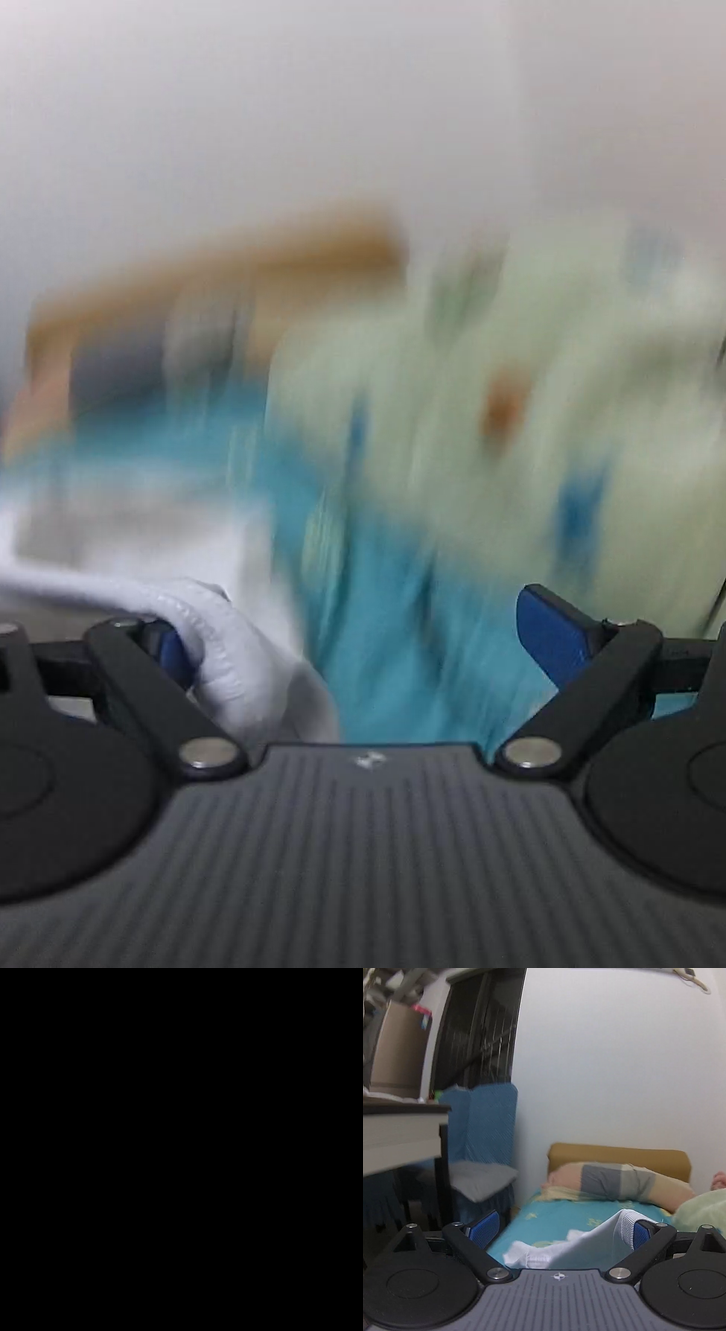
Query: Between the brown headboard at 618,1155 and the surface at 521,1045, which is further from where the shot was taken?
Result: the surface at 521,1045
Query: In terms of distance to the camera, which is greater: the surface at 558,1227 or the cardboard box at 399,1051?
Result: the cardboard box at 399,1051
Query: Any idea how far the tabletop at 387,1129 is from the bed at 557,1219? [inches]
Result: 23.7 inches
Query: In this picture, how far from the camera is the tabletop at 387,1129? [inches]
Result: 18.9 inches
